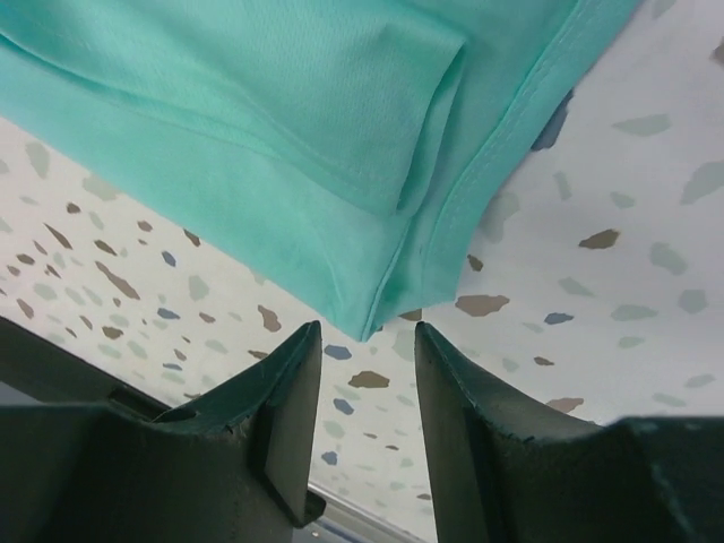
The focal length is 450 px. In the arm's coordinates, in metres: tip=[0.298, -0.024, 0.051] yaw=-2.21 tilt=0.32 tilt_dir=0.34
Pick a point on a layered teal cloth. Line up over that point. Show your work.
Layered teal cloth: pixel (335, 140)
Spot straight below the gripper: (389, 272)
Error right in the image ≈ -0.015 m
Error up in the image ≈ 0.056 m
Image right, in the arm's axes = (cos(yaw), sin(yaw)) = (cos(-2.21), sin(-2.21)) = (-0.597, -0.803)
Image up, in the arm's axes = (-sin(yaw), cos(yaw)) = (0.803, -0.597)
Move = error right * image right + error up * image up = -0.015 * (-0.597, -0.803) + 0.056 * (0.803, -0.597) = (0.054, -0.021) m
New position = tip + move = (0.298, -0.024) + (0.054, -0.021) = (0.352, -0.045) m
Distance to move = sqrt(0.054^2 + (-0.021)^2) = 0.058 m
Lined up before moving (within 0.02 m)? 0.058 >= 0.02, so no
